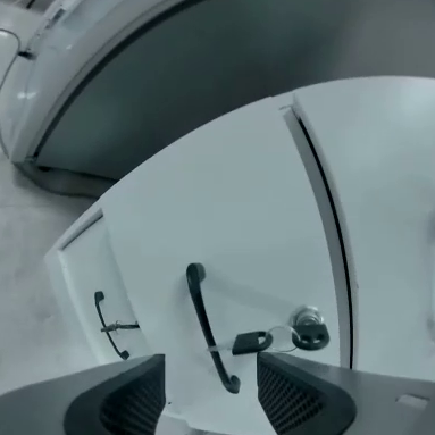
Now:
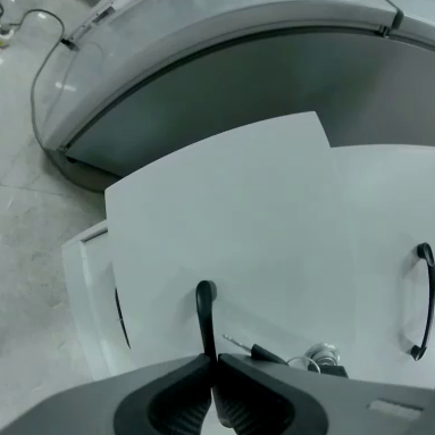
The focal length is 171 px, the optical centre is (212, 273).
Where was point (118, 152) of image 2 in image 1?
[88, 150]
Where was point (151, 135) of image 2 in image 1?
[117, 125]
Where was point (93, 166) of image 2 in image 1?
[65, 170]
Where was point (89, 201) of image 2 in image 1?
[65, 207]
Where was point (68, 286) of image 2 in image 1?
[56, 297]
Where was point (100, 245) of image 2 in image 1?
[78, 250]
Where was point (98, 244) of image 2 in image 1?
[75, 250]
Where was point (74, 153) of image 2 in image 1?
[44, 161]
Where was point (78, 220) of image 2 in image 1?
[57, 229]
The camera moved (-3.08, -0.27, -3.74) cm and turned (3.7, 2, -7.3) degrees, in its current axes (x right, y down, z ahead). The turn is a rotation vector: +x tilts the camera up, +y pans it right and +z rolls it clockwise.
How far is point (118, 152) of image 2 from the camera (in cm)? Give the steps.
Same point in image 1: (88, 150)
Lens distortion: too large to triangulate
Depth by eye ≈ 34.9 cm
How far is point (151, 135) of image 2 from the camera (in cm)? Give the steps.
Same point in image 1: (117, 125)
Lens distortion: too large to triangulate
Depth by eye ≈ 32.2 cm
